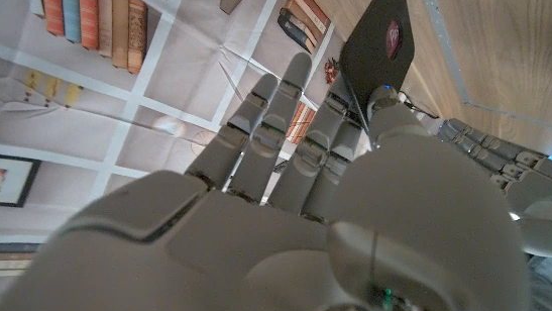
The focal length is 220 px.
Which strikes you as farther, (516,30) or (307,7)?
(307,7)

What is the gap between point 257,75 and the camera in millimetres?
509

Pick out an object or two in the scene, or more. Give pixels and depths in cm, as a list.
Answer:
- holder [383,39]: 12.1 cm

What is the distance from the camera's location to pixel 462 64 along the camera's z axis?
0.399 meters

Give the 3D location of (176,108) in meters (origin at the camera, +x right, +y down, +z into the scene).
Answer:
(-0.195, -0.086, 0.461)

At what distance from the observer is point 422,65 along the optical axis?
486mm

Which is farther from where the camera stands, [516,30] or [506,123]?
[506,123]

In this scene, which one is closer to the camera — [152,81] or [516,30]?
[516,30]

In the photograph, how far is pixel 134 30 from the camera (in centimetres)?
38.3

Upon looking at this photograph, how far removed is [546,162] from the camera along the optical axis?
0.875ft

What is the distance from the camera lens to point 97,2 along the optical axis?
13.88 inches

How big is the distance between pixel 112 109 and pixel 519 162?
24.96 inches

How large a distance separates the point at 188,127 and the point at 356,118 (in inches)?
17.06

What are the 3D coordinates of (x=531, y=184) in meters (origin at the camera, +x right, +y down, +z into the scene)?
(0.332, 0.035, 0.265)

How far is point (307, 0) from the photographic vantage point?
0.493 meters

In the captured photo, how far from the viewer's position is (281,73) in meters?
0.534

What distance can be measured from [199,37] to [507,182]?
53.2 centimetres

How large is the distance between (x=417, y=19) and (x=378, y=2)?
33.9cm
